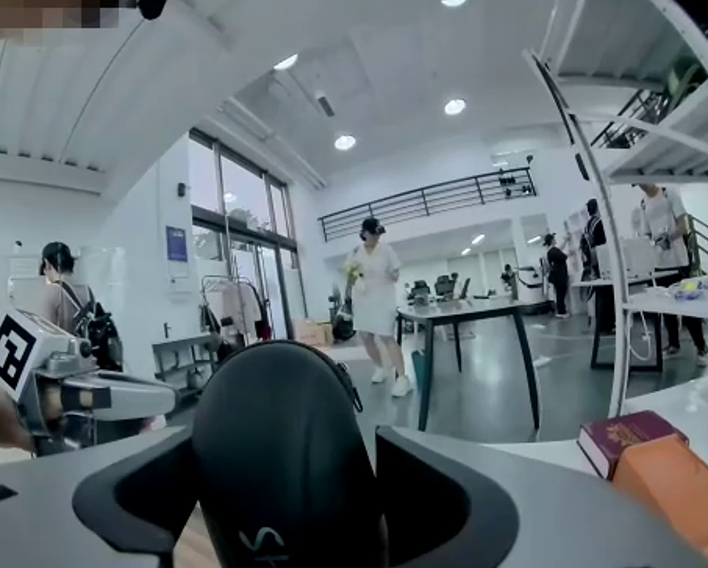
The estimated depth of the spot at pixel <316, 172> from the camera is 5.9 meters.
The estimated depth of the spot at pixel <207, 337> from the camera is 2.2 meters.
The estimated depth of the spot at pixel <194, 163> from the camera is 3.2 meters.
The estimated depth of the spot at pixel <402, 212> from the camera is 5.8 meters.
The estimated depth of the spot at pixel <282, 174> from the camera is 5.7 meters.
